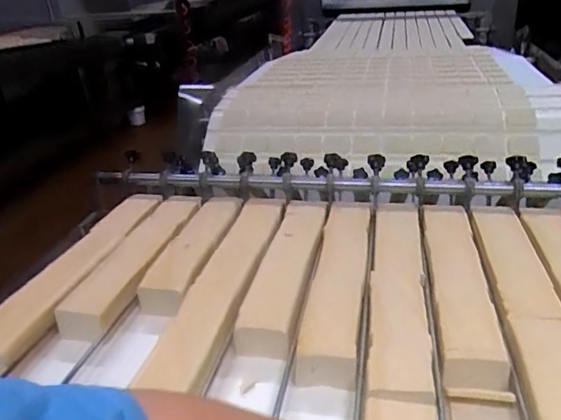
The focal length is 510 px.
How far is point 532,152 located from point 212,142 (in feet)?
3.186

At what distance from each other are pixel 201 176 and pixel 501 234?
60.6 centimetres

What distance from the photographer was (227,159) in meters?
1.530

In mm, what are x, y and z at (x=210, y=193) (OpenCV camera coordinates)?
(-154, -36, 1130)

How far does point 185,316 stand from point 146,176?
16.63 inches

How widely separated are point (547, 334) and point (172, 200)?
0.746 meters

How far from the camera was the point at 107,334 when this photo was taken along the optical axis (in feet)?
2.549

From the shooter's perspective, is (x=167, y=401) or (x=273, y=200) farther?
(x=273, y=200)

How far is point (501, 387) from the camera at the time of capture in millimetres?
622

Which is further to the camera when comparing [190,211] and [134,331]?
[190,211]

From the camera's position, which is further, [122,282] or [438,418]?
[122,282]

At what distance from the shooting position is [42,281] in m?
0.848

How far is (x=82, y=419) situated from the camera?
11.02 inches

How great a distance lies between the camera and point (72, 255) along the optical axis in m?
0.894

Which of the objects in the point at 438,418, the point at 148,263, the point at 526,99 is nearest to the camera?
the point at 438,418

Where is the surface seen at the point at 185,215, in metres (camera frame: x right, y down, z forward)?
(-0.190, 0.012, 1.026)

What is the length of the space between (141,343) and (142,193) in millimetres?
436

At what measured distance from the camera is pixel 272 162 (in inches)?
51.44

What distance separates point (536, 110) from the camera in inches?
58.97

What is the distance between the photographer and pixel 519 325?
68.9 centimetres

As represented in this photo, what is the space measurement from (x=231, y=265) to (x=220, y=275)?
0.027 metres

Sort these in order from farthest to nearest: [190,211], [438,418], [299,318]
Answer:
[190,211] > [299,318] > [438,418]

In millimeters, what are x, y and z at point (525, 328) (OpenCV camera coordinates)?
(327, 157, 683)
